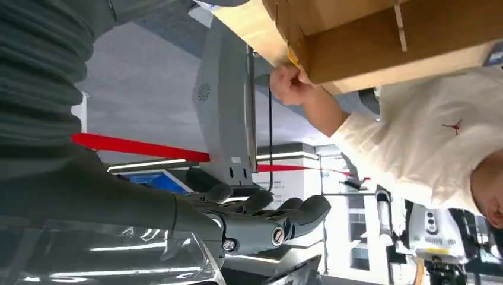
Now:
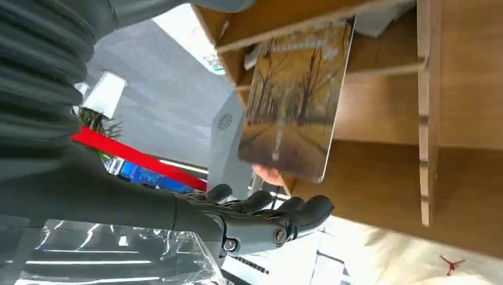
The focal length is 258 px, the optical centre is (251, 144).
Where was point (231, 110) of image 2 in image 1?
[206, 81]
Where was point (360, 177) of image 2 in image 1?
[352, 41]
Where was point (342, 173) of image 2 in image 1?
[338, 44]
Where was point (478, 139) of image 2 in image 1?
out of view
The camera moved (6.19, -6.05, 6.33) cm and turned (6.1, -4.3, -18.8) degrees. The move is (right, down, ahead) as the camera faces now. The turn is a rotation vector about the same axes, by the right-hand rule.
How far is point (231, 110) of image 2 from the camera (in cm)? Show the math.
Same point in image 1: (206, 81)
Lens distortion: small
With the camera's turn undone = (206, 81) rotated by (-6.1, 4.3, 18.8) degrees = (244, 102)
Parallax in x = 244 - 231 = 13 px
Pixels from centre = 244 - 251 = -7 px
Depth = (focal length · move right - pixels from centre · move ahead) / parallax = (258 · 6.19 - (-7) · 6.33) / 13 = (1597.02 - (-44.31)) / 13 = 1641.33 / 13 = 126.3 cm
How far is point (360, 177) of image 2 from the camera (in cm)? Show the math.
Same point in image 1: (352, 41)
Lens distortion: small
With the camera's turn undone = (352, 41) rotated by (-6.1, 4.3, 18.8) degrees = (395, 109)
Parallax in y = 109 - 177 = -68 px
Pixels from centre = 109 - 144 = -35 px
Depth = (focal length · move down - pixels from centre · move ahead) / parallax = (258 · (-6.05) - (-35) · 6.33) / (-68) = (-1560.9 - (-221.55)) / (-68) = -1339.35 / (-68) = 19.7 cm
